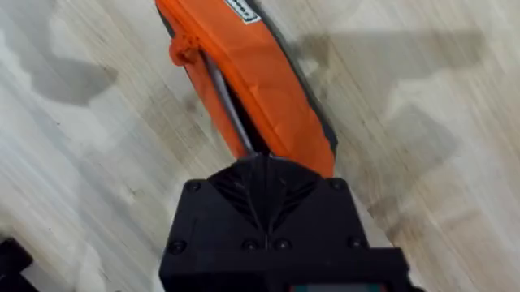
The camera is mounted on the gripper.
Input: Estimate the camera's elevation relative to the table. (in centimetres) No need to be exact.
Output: roughly 29 cm
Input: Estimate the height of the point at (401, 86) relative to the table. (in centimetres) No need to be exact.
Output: roughly 0 cm
